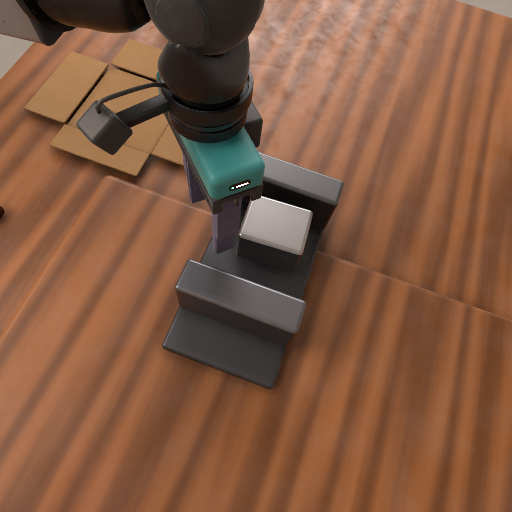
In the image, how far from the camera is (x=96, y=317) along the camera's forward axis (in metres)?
0.48

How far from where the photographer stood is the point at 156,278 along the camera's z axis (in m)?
0.51

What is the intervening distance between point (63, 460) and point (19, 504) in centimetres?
5.2

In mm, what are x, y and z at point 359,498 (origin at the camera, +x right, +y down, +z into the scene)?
(111, 260, 433)

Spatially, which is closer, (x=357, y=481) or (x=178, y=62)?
(x=178, y=62)

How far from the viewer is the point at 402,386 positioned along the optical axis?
487 mm

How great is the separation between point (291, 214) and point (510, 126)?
0.50 metres

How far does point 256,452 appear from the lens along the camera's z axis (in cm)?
44.1

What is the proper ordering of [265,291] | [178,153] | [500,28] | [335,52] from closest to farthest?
[265,291] < [178,153] < [335,52] < [500,28]

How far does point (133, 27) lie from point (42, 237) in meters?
0.38

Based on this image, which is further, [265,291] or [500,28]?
[500,28]

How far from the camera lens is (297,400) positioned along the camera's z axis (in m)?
0.47

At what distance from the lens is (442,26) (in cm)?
81.6

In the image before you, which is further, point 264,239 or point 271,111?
point 271,111

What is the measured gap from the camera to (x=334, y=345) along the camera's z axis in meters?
0.50

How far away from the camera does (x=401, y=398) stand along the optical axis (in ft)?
1.58

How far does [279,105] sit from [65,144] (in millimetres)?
345

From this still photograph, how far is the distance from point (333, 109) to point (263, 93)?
12.3cm

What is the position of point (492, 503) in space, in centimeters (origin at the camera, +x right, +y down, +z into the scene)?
(26.0, 27.2, 44.4)

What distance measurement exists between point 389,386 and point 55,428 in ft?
1.25

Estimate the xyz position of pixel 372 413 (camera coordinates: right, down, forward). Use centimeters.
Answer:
(13.6, 18.4, 47.0)

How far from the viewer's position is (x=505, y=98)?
0.75 m

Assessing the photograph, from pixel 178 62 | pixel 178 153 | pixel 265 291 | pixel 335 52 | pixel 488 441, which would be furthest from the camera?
pixel 335 52
